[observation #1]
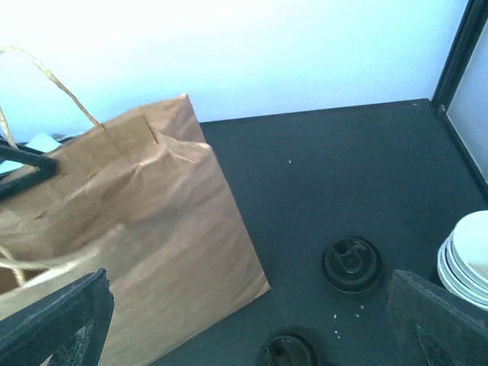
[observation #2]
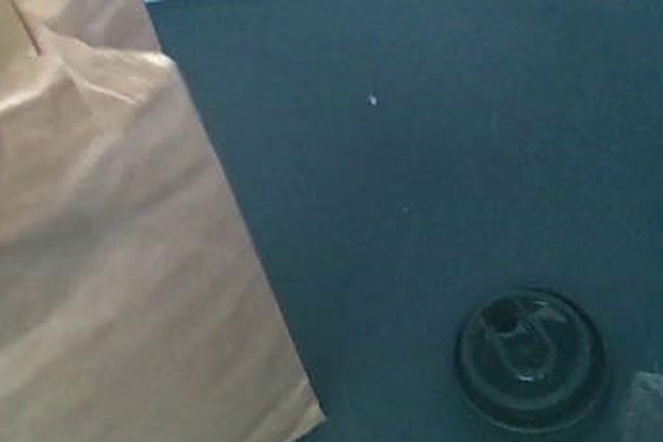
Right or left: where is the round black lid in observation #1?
right
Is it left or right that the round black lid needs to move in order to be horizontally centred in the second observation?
left
